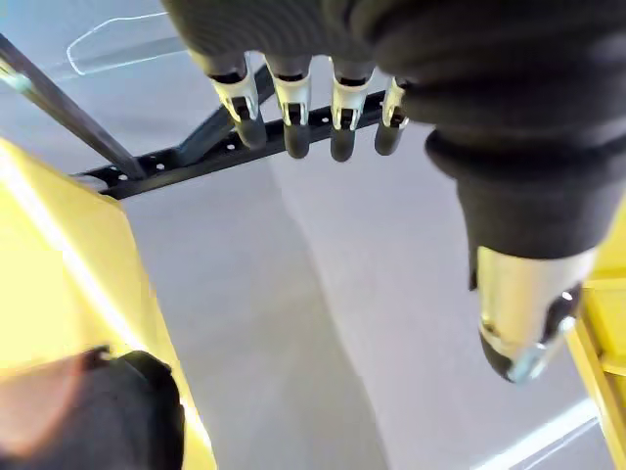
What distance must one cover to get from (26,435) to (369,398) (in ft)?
2.27

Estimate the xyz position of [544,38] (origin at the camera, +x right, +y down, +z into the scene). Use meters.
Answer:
(0.034, -0.032, 0.045)

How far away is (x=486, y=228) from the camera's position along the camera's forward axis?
2.77 inches

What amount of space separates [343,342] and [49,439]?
635 mm

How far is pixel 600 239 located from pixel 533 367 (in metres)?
0.05

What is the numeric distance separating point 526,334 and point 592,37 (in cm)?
7.6

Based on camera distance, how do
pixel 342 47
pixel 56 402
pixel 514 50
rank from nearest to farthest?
1. pixel 514 50
2. pixel 342 47
3. pixel 56 402

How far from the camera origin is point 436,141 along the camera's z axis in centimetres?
6.9

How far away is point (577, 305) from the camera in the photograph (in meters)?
0.08

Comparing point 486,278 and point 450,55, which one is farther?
point 486,278

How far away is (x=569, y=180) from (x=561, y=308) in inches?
1.74

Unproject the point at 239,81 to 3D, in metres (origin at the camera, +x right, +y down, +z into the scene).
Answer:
(-0.041, -0.087, 0.156)

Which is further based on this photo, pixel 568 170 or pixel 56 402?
pixel 56 402

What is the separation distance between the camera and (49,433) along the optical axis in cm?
16.5

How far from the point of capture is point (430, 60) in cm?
5.7

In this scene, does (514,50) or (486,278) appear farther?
(486,278)

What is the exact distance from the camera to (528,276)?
3.01 inches

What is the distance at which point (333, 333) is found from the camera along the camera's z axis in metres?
0.75

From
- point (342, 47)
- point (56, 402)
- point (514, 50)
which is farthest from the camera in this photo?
point (56, 402)

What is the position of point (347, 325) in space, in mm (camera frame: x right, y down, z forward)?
(72, 183, 760)

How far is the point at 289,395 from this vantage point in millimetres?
715

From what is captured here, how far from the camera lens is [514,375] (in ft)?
0.46

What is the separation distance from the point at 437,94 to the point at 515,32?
0.02 meters
